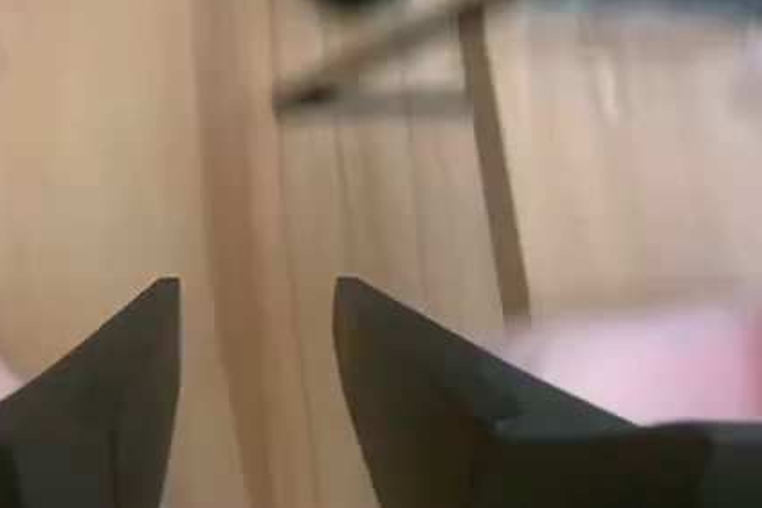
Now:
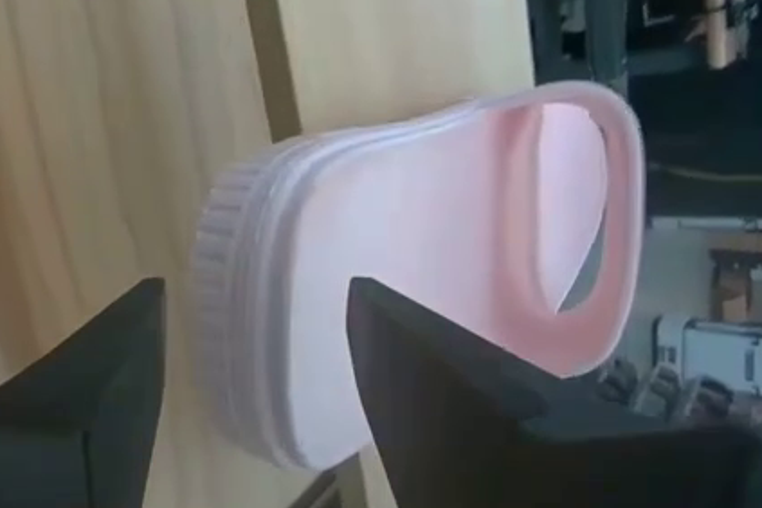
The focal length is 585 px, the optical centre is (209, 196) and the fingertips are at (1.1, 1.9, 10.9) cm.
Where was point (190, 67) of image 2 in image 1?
[425, 228]
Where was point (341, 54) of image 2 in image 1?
[576, 249]
